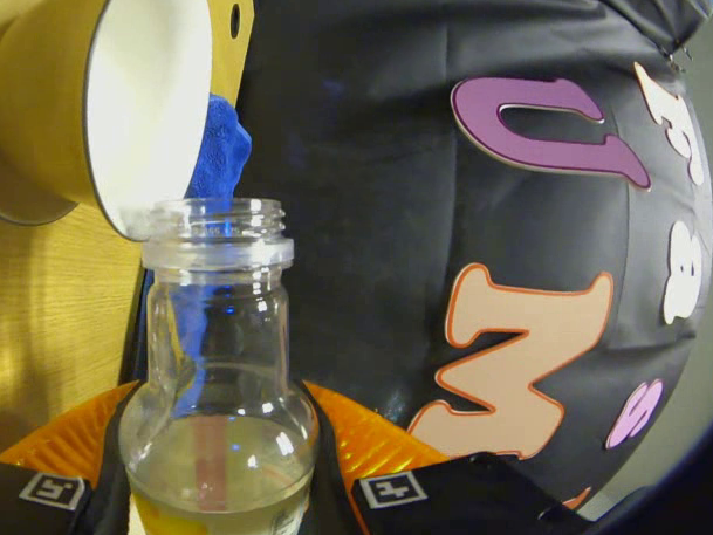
Looking through the camera, the blue towel at 219,146 is about 13.6in away.
Of the spot at pixel 199,472 and the spot at pixel 386,57, the one farther from the camera is the spot at pixel 386,57.
The spot at pixel 430,424 sits 19.9in from the camera.
In this image, the depth of the spot at pixel 438,119 is roughly 21.0in.
The photo places the spot at pixel 178,399 at a depth of 3.5in.
Relative to the camera, the spot at pixel 179,425 sits at a depth of 3.4in.
The spot at pixel 237,396 lies at roughly 3.7in from the camera.
